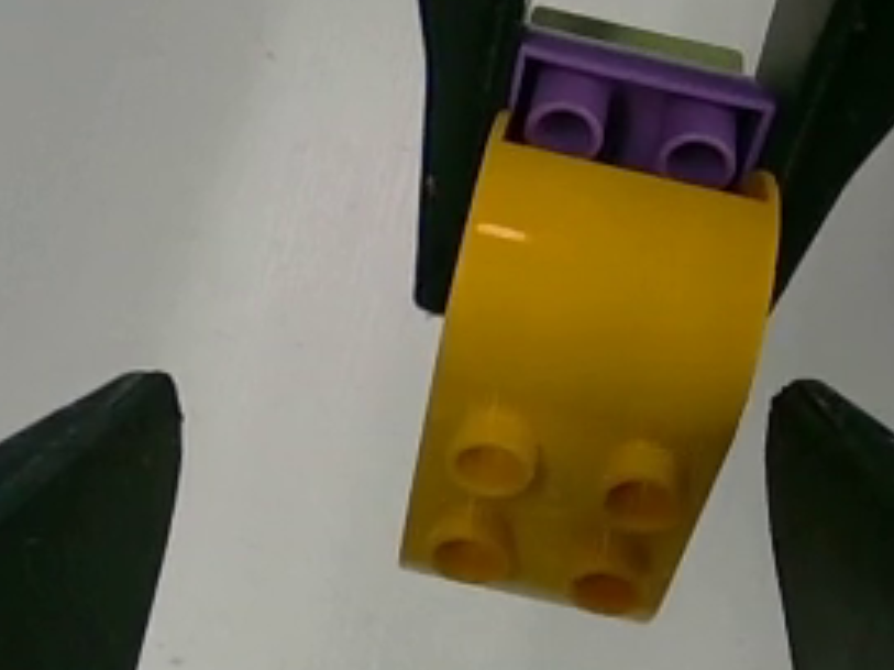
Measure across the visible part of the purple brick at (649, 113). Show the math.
Physical size ≈ 3.0 cm
Edges: (516, 82), (763, 140)
Apparent size = √((763 − 516)² + (140 − 82)²) = 254 px
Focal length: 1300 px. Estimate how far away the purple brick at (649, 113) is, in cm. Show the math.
Depth = focal length × physical size ÷ apparent size = 1300 × 3.0 ÷ 254 = 15.4 cm
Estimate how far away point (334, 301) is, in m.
0.434
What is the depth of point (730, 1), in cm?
48.8
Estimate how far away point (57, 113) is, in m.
0.440
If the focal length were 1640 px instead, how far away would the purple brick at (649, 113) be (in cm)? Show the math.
Depth = focal length × physical size ÷ apparent size = 1640 × 3.0 ÷ 254 = 19.4 cm
